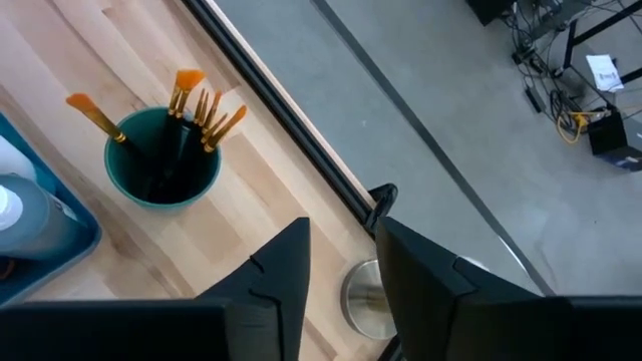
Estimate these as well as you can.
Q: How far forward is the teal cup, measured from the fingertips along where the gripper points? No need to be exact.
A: Roughly 176 millimetres.
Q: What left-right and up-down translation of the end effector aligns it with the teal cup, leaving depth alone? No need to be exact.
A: I'd say 161 millimetres to the left and 0 millimetres up.
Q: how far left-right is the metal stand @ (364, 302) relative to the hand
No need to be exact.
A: It's 46 millimetres to the right.
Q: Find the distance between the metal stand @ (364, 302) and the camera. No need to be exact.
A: I'd estimate 411 millimetres.
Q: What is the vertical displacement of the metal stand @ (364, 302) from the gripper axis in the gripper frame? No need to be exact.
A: Nudge it 236 millimetres down.
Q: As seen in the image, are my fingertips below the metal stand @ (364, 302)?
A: No.
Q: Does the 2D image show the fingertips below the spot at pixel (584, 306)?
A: No.
